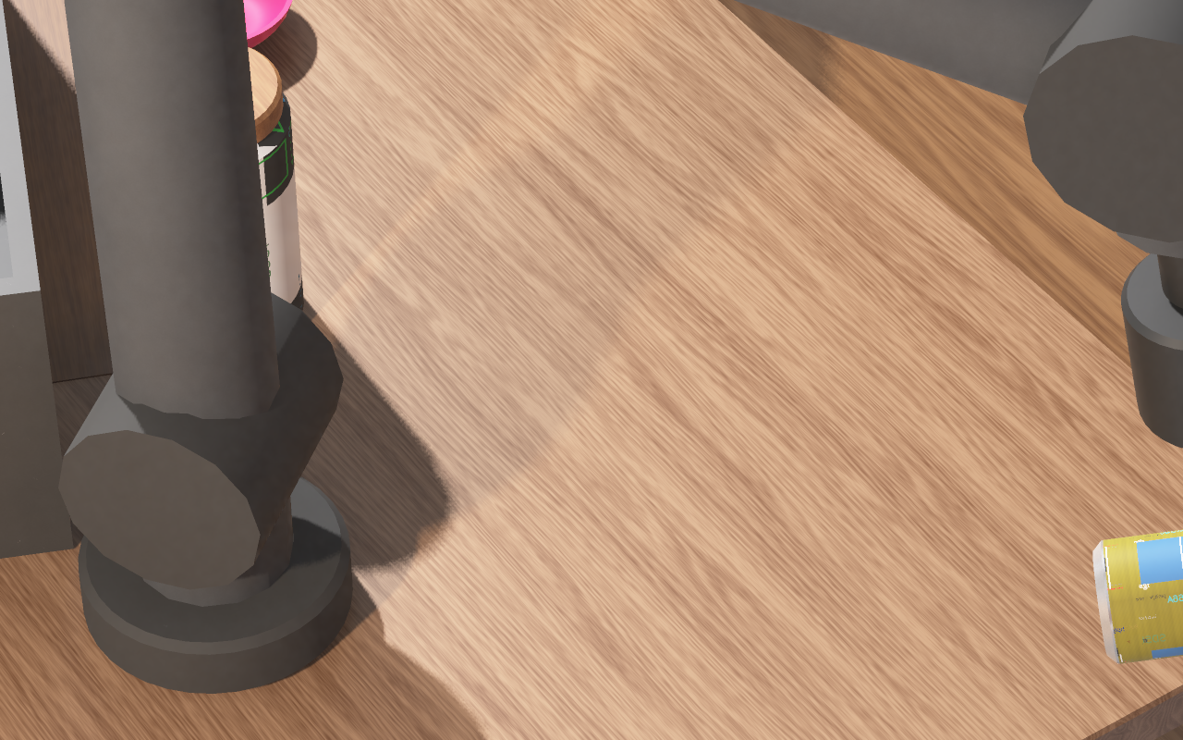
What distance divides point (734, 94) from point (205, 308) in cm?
52.6

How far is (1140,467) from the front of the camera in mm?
2062

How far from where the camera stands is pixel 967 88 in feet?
7.019

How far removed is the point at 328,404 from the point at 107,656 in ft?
0.534

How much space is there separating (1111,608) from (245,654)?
421 mm

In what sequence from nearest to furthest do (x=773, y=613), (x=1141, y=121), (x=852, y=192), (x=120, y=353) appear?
(x=1141, y=121) < (x=120, y=353) < (x=773, y=613) < (x=852, y=192)

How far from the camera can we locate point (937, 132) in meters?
2.183

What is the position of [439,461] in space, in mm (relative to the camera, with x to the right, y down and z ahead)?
(-75, 45, 2067)

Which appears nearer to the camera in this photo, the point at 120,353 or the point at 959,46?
the point at 959,46

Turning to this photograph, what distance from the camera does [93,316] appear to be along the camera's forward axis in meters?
2.142

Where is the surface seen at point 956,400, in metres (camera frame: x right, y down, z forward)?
(0.183, 0.015, 2.097)

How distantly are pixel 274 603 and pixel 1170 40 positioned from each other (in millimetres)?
599

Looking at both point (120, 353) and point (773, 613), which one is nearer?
point (120, 353)

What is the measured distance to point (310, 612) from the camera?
1.948m

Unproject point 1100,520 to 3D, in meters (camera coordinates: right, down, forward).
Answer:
(0.248, 0.073, 2.036)

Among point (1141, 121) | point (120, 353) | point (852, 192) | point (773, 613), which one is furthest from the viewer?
point (852, 192)

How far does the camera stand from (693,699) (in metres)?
1.952

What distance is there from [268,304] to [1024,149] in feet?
1.485

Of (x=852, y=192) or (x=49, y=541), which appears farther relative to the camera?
(x=852, y=192)

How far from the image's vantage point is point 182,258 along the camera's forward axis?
179.8 centimetres

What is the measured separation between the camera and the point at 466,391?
2.103 meters

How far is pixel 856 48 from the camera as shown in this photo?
222.0 centimetres

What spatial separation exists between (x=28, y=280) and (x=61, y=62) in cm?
40.2
